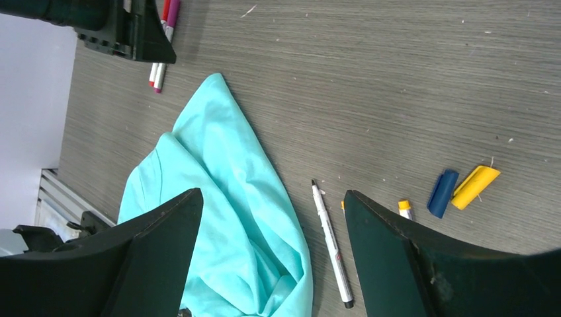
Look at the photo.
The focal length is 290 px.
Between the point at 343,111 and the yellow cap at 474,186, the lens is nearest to the yellow cap at 474,186.
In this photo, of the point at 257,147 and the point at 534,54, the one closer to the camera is the point at 534,54.
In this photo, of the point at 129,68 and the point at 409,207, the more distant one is the point at 129,68.
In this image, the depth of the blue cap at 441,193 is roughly 9.6 in.
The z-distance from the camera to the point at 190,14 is 16.1 in.
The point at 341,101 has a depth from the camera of 11.7 in.
